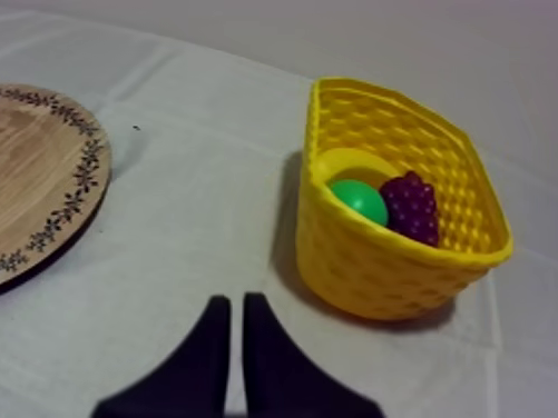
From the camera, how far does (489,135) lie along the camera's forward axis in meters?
0.621

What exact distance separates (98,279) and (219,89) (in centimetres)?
31.8

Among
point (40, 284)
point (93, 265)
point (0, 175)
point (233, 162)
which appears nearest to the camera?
point (40, 284)

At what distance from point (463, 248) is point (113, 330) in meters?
0.298

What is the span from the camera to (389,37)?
574 mm

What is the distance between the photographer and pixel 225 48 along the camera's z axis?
614 millimetres

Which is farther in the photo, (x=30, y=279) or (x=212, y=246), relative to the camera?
(x=212, y=246)

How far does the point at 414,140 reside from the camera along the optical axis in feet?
1.440

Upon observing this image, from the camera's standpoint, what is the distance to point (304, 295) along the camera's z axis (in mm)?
341

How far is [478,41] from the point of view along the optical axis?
1.812 ft

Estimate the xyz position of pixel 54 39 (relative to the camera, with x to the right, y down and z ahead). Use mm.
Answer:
(-324, -249, 533)

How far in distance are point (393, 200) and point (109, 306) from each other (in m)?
0.262

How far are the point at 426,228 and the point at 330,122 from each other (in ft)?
0.465

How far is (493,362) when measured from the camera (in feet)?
1.113

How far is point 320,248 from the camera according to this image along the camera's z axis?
29.8 cm

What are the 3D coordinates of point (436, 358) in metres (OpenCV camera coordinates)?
(0.132, 0.124, 0.329)

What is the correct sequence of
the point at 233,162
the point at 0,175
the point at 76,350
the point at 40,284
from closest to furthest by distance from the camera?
the point at 76,350 → the point at 40,284 → the point at 0,175 → the point at 233,162

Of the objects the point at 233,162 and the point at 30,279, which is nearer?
the point at 30,279

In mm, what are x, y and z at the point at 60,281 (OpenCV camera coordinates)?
(-158, 53, 283)

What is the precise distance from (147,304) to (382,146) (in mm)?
288

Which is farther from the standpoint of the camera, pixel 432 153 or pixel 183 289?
pixel 432 153

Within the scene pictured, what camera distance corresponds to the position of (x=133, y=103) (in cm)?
46.4

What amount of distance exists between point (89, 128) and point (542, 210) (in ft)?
2.008
